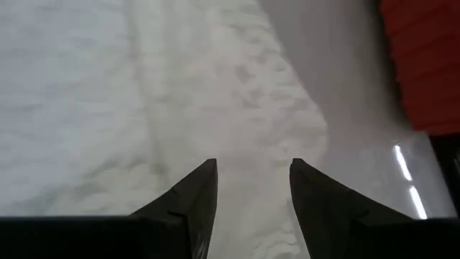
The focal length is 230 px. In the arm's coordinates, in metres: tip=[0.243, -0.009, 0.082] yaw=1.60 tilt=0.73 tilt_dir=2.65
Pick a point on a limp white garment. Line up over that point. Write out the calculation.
Limp white garment: at (152, 86)
Where the gripper would land: (199, 178)
Error right in the picture ≈ -0.043 m
Error up in the picture ≈ 0.070 m
Picture right, in the arm's axes = (cos(yaw), sin(yaw)) = (cos(1.60), sin(1.60)) = (-0.029, 1.000)
Picture up, in the arm's axes = (-sin(yaw), cos(yaw)) = (-1.000, -0.029)
Move = error right × picture right + error up × picture up = -0.043 × (-0.029, 1.000) + 0.070 × (-1.000, -0.029) = (-0.069, -0.045) m
Goal = tip + move = (0.243, -0.009) + (-0.069, -0.045) = (0.174, -0.054) m
Length of the move = √((-0.069)² + (-0.045)²) = 0.082 m
Lined up before the move (within 0.02 m)? 0.082 ≥ 0.02, so no
